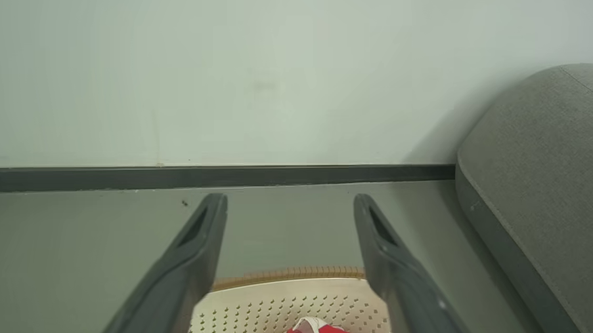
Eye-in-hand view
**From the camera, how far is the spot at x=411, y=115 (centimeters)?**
56.0 cm

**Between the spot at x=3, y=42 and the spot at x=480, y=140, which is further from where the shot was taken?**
the spot at x=480, y=140

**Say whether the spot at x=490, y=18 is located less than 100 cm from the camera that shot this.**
yes

